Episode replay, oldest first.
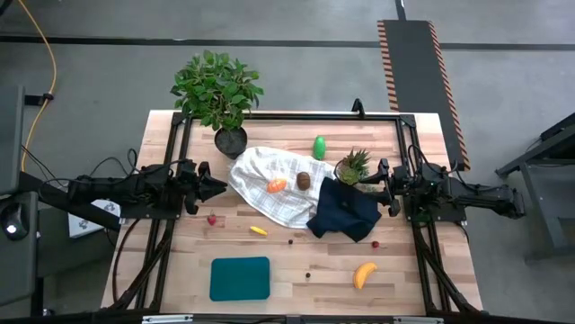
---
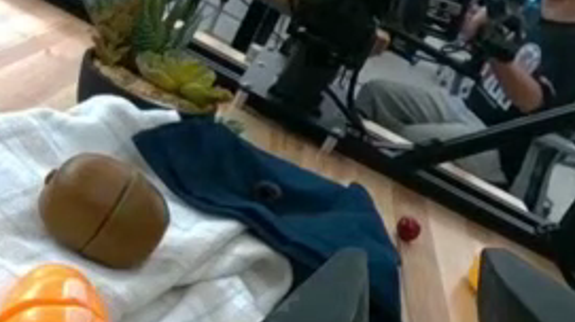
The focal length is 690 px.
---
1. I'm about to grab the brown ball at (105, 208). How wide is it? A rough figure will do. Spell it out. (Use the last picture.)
sixty-seven millimetres
